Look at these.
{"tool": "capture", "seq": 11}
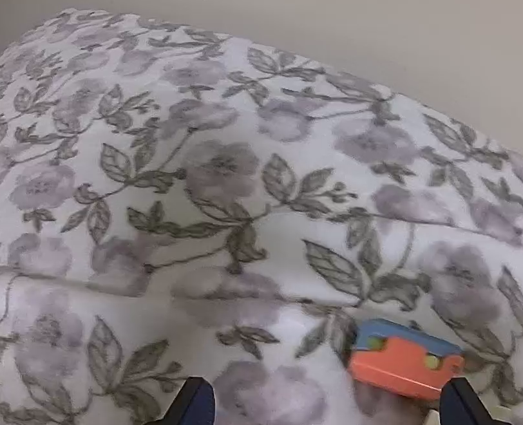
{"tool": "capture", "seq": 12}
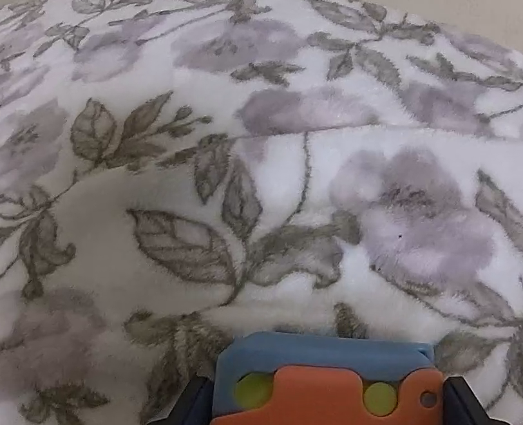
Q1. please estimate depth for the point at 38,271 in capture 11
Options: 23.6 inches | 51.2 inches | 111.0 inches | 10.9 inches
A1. 10.9 inches

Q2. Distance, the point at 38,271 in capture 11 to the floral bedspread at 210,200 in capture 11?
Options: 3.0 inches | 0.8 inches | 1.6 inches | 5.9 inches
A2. 5.9 inches

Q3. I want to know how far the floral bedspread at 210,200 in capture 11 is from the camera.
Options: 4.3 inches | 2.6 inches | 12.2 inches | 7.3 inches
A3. 12.2 inches

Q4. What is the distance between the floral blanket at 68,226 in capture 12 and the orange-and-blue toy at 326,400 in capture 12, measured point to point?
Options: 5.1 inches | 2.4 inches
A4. 5.1 inches

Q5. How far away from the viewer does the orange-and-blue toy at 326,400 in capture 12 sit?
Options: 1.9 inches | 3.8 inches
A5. 3.8 inches

